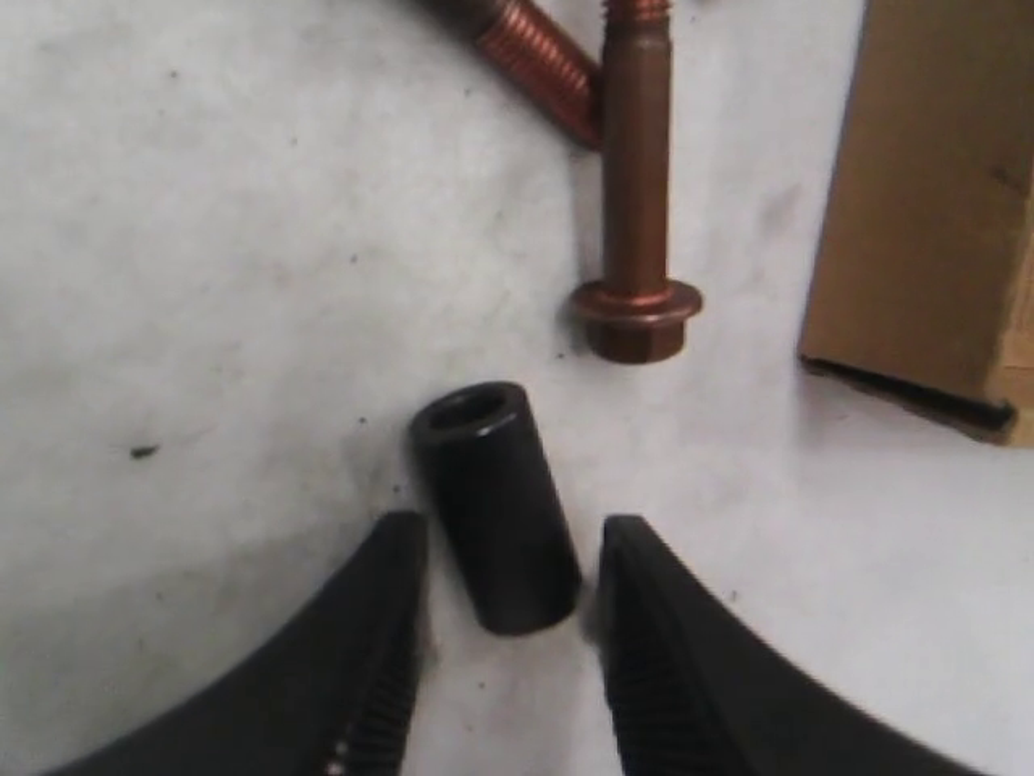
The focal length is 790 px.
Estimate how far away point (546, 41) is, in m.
0.107
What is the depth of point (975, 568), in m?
0.190
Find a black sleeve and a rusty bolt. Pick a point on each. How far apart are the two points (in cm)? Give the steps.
Black sleeve: at (496, 505), depth: about 10.9 cm
Rusty bolt: at (637, 178), depth: about 11.2 cm
Offset in the image plane: about 5.0 cm
Depth offset = 11.2 - 10.9 = 0.3 cm
Straight-line distance = sqrt(offset in the image plane^2 + depth offset^2) = sqrt(5.0^2 + 0.3^2) = 5.0 cm
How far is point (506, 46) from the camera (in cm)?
10.6
